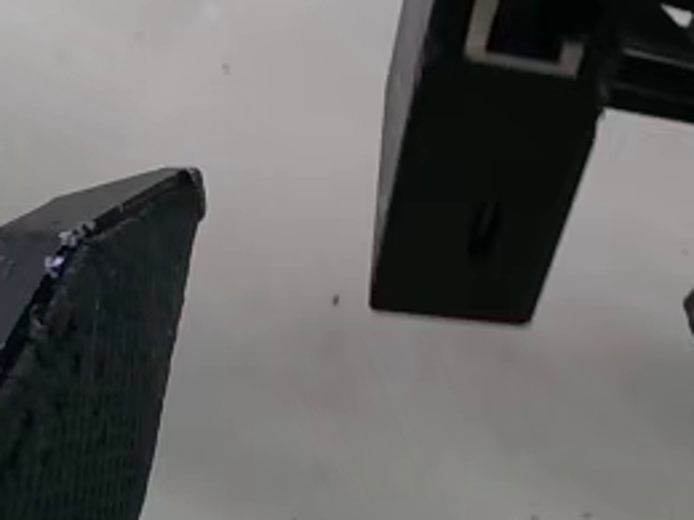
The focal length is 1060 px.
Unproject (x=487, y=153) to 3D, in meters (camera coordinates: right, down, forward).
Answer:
(0.017, -0.013, 0.123)

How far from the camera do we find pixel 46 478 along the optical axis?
0.07 m

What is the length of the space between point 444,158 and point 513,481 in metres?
0.10

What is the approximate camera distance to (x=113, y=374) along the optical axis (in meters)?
0.08

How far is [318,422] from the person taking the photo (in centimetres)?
19.0

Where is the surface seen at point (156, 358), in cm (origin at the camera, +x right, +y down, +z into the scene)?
(-1.6, 0.8, 9.3)

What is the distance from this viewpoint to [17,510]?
7.0 cm

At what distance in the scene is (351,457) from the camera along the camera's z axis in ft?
0.62

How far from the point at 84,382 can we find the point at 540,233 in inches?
2.83

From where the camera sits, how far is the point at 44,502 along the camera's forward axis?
72mm

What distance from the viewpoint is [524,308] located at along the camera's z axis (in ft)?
0.49

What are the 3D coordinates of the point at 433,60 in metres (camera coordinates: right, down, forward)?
(0.010, -0.022, 0.114)

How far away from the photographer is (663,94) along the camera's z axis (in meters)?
0.15

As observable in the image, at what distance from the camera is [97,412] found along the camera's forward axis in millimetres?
80

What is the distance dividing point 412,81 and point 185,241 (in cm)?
3.4
